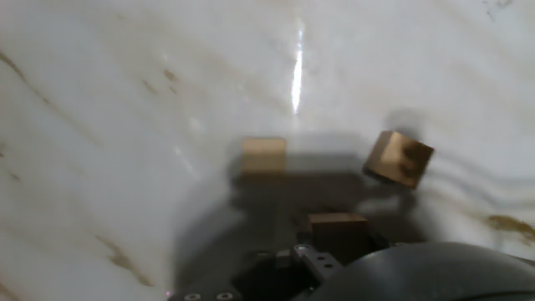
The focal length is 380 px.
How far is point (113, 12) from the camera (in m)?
0.27
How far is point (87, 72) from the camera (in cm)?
27.6
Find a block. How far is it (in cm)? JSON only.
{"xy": [399, 155], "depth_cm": 24.8}
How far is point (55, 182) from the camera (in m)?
0.28
